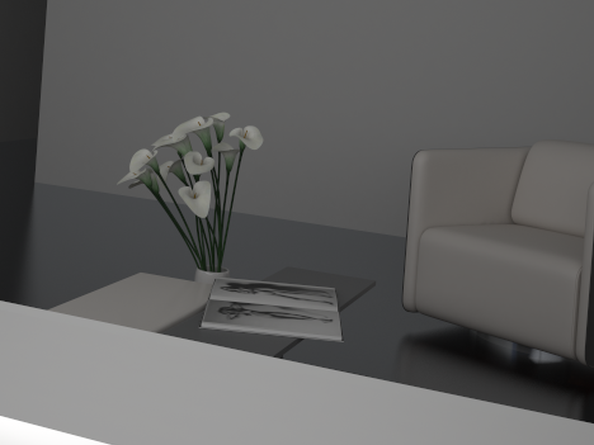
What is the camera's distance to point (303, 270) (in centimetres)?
363

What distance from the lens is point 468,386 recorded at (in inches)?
145

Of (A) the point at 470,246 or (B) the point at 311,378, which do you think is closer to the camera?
(B) the point at 311,378

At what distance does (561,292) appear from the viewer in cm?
386

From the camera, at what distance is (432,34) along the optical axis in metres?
6.03

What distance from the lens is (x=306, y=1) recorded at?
6245 mm

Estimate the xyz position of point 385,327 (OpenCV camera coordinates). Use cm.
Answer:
(32, 38, 430)

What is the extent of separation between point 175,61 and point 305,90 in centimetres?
83

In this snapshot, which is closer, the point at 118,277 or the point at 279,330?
the point at 279,330

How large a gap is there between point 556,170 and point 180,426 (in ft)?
14.1

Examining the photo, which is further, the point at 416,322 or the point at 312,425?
the point at 416,322

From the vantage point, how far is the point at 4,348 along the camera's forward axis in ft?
1.48

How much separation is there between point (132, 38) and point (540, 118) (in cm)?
242

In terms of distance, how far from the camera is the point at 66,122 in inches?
271

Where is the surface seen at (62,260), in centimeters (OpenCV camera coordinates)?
(-102, 17, 489)

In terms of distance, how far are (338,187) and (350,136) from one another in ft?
0.96

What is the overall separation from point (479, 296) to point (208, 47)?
2.94 m

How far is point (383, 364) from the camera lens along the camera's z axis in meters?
3.83

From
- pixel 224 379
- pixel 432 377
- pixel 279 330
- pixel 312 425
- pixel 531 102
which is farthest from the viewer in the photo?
pixel 531 102

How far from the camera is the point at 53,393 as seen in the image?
41 cm

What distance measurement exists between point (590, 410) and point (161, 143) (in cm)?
151

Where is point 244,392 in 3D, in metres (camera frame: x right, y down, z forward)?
(-0.02, 0.06, 0.43)

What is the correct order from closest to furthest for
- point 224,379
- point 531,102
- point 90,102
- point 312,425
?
point 312,425
point 224,379
point 531,102
point 90,102
